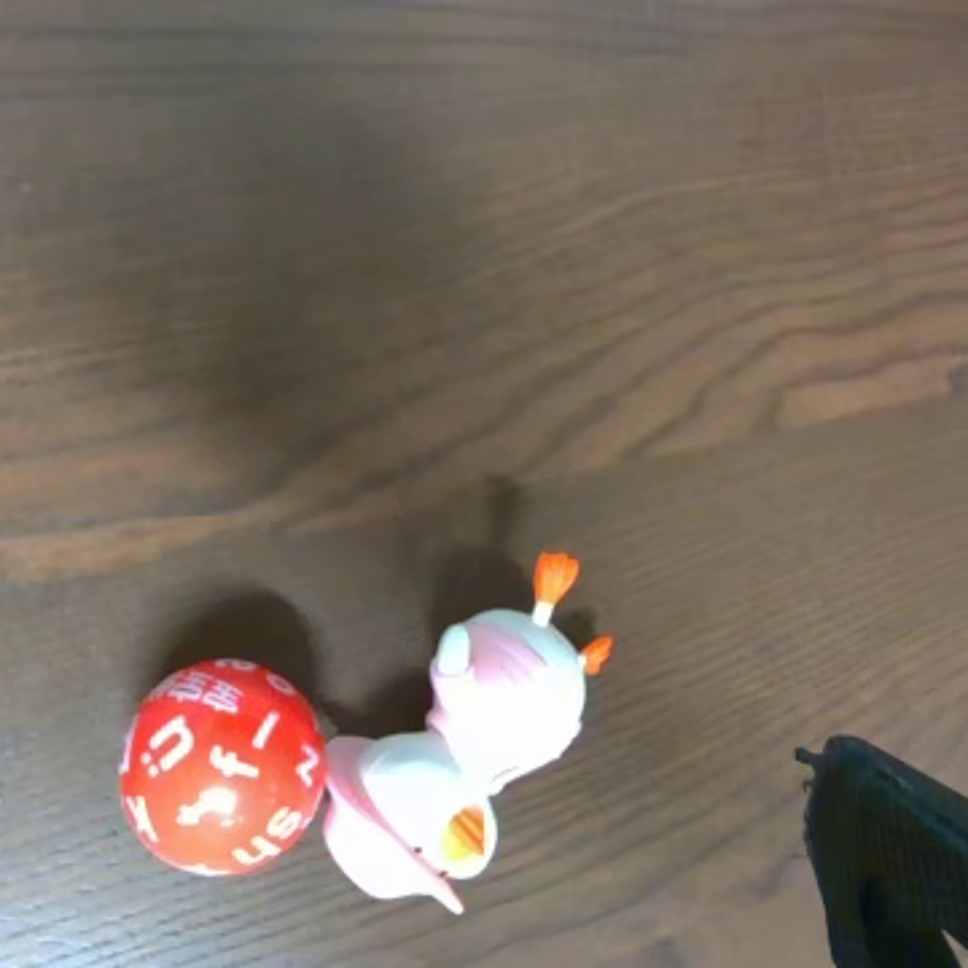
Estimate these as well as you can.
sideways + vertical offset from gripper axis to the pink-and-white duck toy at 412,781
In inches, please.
The alignment correction needed for the pink-and-white duck toy at 412,781 in the gripper's own frame is 0.3 in right and 5.1 in down.
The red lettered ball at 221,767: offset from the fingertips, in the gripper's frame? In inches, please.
In the gripper frame, the offset from the fingertips to the red lettered ball at 221,767 is 1.8 in left, 4.1 in down and 4.7 in forward.
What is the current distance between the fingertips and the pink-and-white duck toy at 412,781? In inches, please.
Roughly 7.5 in.
